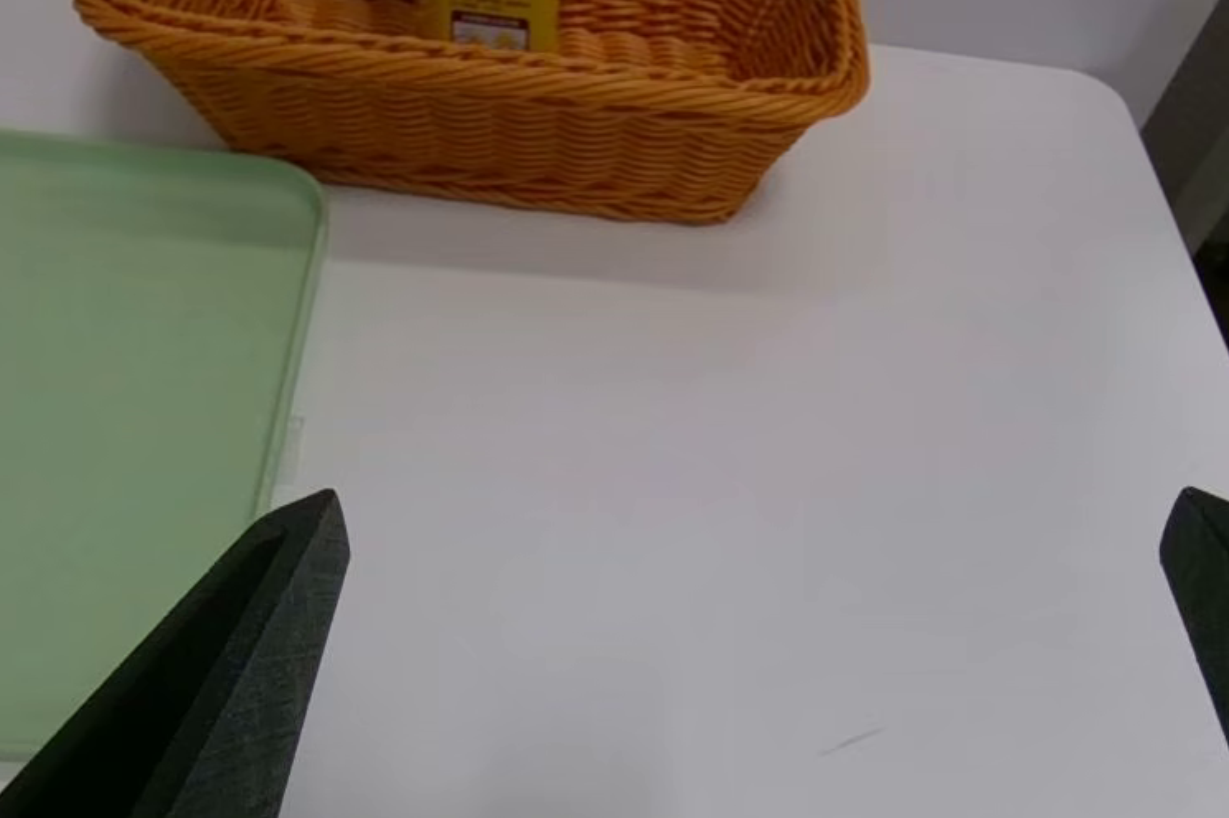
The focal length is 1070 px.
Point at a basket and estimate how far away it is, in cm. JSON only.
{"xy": [630, 124], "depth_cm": 40.8}
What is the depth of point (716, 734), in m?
0.346
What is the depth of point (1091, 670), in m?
0.380
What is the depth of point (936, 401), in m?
0.440
